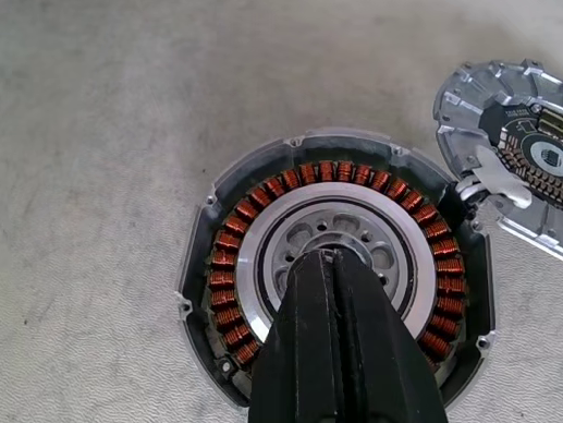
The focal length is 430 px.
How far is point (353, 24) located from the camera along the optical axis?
203 mm

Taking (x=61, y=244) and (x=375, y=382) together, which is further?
(x=61, y=244)

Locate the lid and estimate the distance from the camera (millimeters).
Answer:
[542,162], 148 millimeters

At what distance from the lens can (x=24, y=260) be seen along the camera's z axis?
0.524 ft

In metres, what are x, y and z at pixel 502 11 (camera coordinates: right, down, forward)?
(0.106, -0.096, 0.202)

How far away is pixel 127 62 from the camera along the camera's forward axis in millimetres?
199

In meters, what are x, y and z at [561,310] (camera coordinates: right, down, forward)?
(0.092, 0.032, 0.141)

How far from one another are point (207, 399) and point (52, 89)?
0.152 metres

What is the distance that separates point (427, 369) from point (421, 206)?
0.071m

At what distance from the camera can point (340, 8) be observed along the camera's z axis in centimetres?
20.9

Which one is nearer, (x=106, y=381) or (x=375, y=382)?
(x=375, y=382)

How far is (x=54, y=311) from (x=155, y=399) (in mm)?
48

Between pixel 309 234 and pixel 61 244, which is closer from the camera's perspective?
pixel 309 234

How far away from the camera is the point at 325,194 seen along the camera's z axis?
123 mm

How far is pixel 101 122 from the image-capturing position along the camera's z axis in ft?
0.604

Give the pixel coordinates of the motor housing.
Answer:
[392,249]

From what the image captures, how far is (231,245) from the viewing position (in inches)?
4.98

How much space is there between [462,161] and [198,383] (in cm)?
10.9

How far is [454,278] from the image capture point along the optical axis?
0.118 meters
